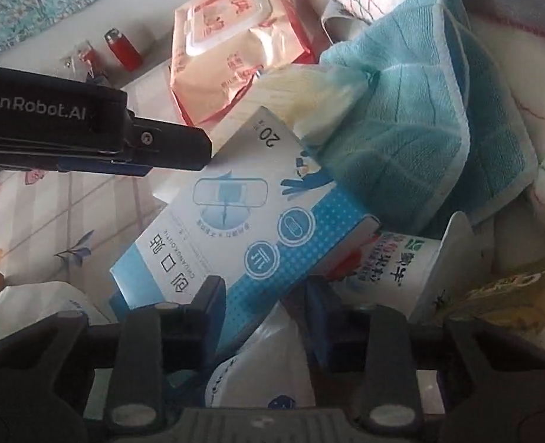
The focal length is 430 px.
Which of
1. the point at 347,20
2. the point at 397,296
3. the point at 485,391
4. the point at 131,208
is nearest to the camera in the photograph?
the point at 485,391

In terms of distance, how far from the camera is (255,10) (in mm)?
330

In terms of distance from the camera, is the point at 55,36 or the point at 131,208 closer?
the point at 131,208

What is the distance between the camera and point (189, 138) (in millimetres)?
170

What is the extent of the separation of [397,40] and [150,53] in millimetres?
1862

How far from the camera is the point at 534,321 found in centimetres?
11.7

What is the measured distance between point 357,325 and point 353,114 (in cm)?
14.8

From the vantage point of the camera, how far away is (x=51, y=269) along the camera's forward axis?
0.355 m

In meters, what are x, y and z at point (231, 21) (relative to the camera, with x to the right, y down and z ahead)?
(-0.033, -0.162, 0.333)

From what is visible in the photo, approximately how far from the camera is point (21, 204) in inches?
17.80

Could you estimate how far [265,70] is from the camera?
323 mm

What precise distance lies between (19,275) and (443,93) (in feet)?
1.278

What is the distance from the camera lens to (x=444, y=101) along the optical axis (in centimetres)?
16.9

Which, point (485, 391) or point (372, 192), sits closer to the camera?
point (485, 391)

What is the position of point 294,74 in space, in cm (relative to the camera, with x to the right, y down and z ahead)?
(1.3, -8.5, 24.7)

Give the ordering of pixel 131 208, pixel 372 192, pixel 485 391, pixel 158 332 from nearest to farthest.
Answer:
pixel 485 391, pixel 158 332, pixel 372 192, pixel 131 208

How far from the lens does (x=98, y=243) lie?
1.131 feet

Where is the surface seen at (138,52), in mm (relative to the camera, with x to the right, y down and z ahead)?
(-616, -770, 1863)

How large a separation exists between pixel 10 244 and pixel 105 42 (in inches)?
66.43

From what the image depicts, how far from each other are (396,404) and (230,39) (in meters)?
0.310

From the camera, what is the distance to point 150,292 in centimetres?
16.7

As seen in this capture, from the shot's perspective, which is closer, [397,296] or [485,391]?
[485,391]

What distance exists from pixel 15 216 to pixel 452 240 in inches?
18.09
